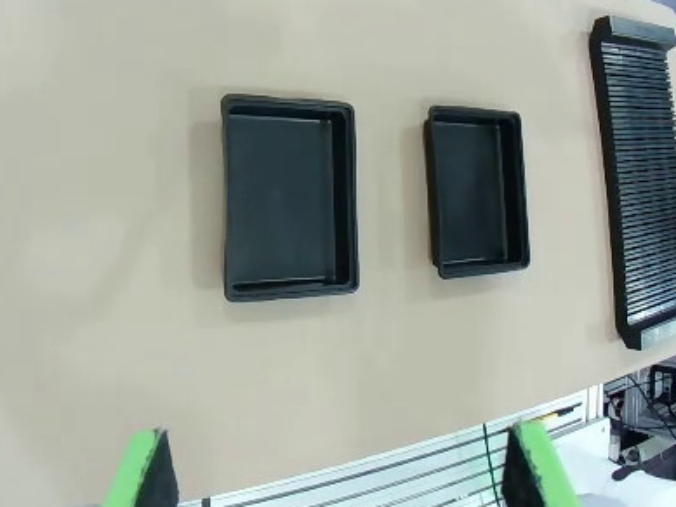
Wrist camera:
whether point (x=675, y=143) is farther from the viewer than point (x=129, y=65)
Yes
Point (x=226, y=179) — depth, in inches? Digits only.
22.0
How far away from the viewer does point (x=273, y=271) sit, in inches? Digits only.
24.1
In this picture, how far from the camera is point (x=216, y=202), in inches? Digits only.
23.0
Work out how far point (x=539, y=84) is from point (x=129, y=65). (Unit: inches) Digits only.
20.3
the camera and point (x=657, y=9) less than 90 inches apart?
Yes
How far do you reckon point (x=675, y=143) is from point (x=273, y=271), in inches? Digits only.
27.3
What depth does the camera see point (x=539, y=84) at, in inches? Digits only.
30.5
